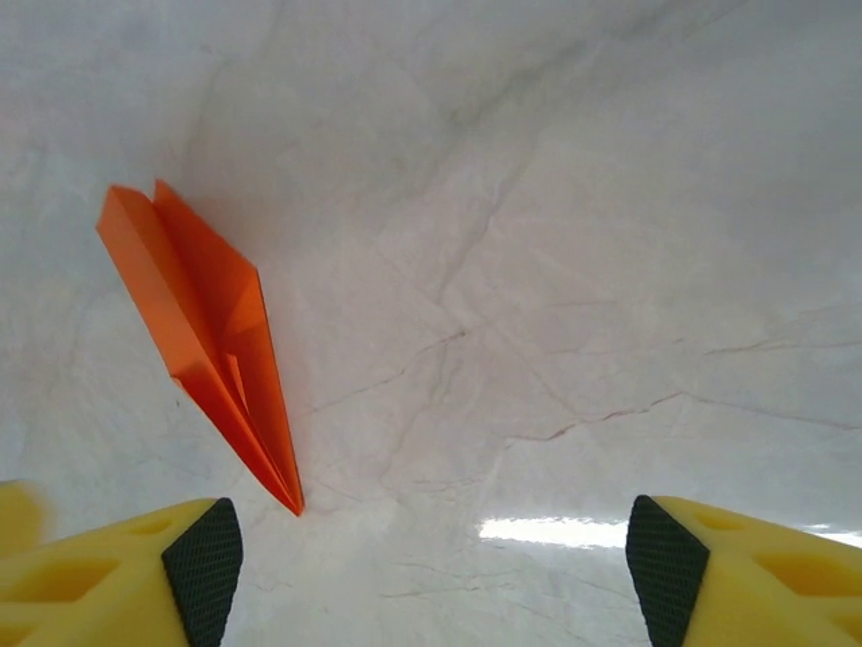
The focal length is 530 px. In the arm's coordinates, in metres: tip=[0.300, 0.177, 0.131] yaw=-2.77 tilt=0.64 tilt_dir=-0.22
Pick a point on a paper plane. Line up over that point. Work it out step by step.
Paper plane: at (204, 330)
Spot straight below the gripper: (601, 389)
Error right in the image ≈ -0.205 m
Error up in the image ≈ 0.012 m
Image right, in the arm's axes = (cos(yaw), sin(yaw)) = (cos(-2.77), sin(-2.77)) = (-0.932, -0.363)
Image up, in the arm's axes = (-sin(yaw), cos(yaw)) = (0.363, -0.932)
Move = error right × image right + error up × image up = -0.205 × (-0.932, -0.363) + 0.012 × (0.363, -0.932) = (0.195, 0.063) m
New position = tip + move = (0.300, 0.177) + (0.195, 0.063) = (0.495, 0.240) m
Distance to move = √(0.195² + 0.063²) = 0.205 m
Already lined up (within 0.02 m)? 0.205 ≥ 0.02, so no
